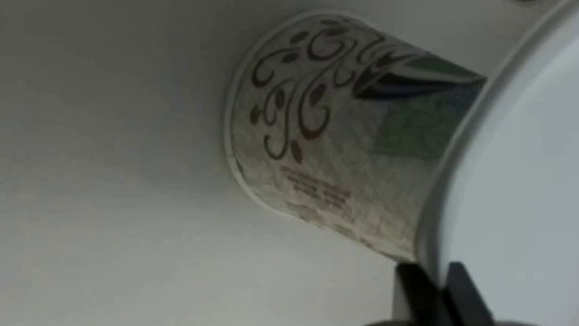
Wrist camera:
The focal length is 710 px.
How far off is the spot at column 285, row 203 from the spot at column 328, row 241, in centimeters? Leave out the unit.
6.4
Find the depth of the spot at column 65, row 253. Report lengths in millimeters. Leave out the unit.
259
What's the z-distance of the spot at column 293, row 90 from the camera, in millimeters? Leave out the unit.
246
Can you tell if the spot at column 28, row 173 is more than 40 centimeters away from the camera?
Nope
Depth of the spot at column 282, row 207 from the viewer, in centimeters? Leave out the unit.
27.4
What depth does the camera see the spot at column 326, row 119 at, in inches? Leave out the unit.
9.1
